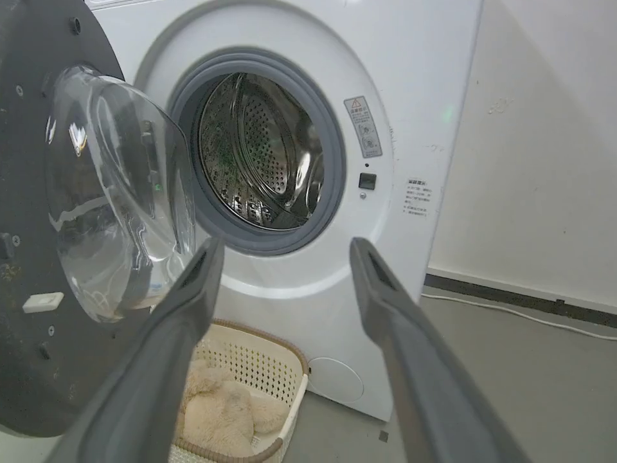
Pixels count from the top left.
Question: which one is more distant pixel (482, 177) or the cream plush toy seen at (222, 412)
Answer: pixel (482, 177)

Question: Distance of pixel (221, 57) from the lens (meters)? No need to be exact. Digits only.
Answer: 0.45

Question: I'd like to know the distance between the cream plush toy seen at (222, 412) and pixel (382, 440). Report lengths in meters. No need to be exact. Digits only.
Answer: 0.31

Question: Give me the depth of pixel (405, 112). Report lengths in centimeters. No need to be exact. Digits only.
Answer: 38

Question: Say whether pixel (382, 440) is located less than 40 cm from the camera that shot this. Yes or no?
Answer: No.

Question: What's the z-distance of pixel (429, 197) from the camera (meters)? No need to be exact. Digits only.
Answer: 0.41

